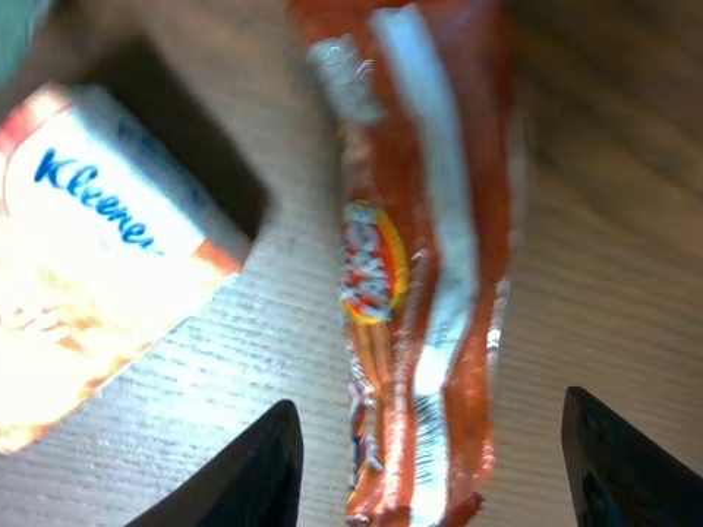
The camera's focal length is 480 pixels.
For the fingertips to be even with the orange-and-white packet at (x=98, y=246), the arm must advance 2 centimetres.
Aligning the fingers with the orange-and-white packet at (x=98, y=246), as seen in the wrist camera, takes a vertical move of 3 centimetres up.
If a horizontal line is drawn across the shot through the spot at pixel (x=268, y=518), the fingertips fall above it.
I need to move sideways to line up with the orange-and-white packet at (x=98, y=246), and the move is 7 centimetres left.
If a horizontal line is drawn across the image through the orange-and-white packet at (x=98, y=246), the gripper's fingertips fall below it.
